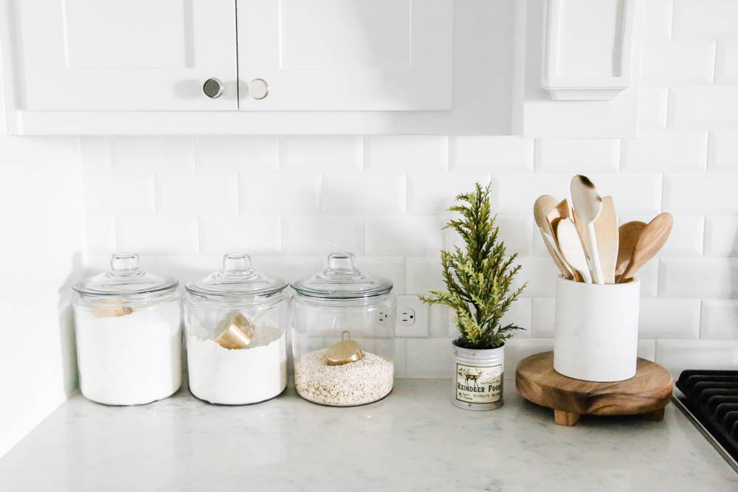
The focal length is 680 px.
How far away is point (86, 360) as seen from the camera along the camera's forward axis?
1330 mm

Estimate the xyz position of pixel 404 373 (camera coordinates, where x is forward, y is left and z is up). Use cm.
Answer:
(152, -8, -29)

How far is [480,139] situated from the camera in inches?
56.2

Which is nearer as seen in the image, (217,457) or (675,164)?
(217,457)

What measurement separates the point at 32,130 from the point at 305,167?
20.9 inches

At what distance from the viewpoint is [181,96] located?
1.15 meters

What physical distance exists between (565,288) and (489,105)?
370 mm

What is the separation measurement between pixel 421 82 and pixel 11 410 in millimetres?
905

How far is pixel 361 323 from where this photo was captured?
4.61 feet

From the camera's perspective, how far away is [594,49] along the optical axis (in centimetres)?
101

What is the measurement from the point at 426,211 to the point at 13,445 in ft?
2.95

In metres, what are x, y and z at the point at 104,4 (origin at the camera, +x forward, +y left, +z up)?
(1.13, 0.44, 0.41)

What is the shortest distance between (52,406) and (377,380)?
2.09 ft

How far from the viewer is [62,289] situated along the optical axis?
137 centimetres

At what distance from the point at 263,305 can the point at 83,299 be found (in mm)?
348

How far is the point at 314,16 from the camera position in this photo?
1129 mm

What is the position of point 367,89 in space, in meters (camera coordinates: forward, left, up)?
(1.14, 0.00, 0.26)

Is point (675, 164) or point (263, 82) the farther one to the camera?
point (675, 164)

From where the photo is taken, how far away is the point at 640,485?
1.04 m

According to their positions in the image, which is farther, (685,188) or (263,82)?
(685,188)

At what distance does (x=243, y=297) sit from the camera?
1315mm
